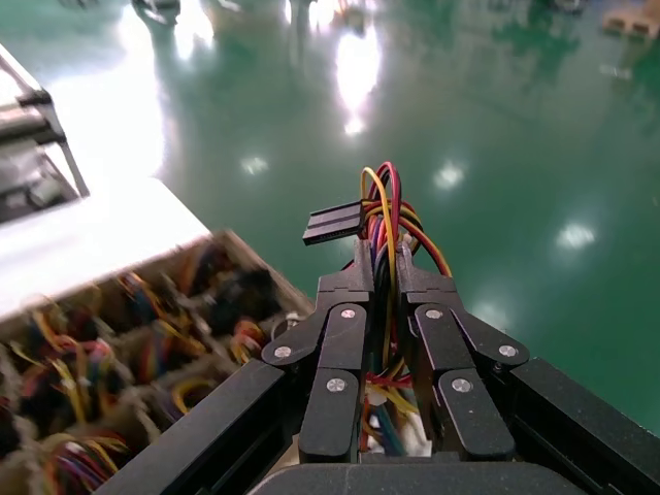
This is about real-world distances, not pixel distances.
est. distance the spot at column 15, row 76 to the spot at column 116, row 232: 0.727m
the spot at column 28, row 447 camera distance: 0.413m
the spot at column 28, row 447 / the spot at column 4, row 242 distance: 0.762m
